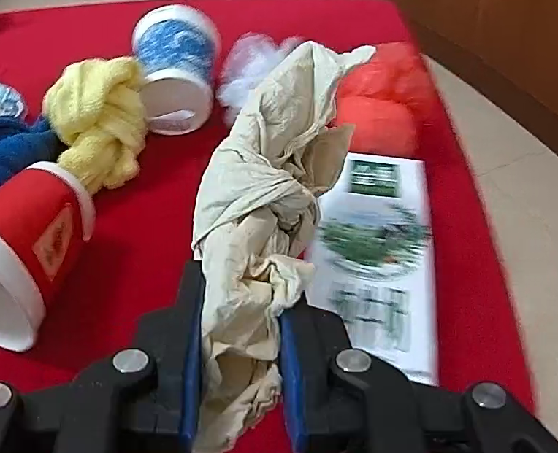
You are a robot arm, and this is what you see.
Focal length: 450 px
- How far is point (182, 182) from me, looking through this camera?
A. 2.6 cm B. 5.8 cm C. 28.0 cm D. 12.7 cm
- C. 28.0 cm
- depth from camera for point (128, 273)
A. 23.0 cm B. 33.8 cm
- A. 23.0 cm
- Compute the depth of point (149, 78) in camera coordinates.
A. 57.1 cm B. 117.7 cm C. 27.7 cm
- C. 27.7 cm
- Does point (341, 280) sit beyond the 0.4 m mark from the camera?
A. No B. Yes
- A. No
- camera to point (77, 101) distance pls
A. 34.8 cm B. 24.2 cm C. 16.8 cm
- B. 24.2 cm
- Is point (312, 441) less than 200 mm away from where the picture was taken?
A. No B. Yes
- B. Yes
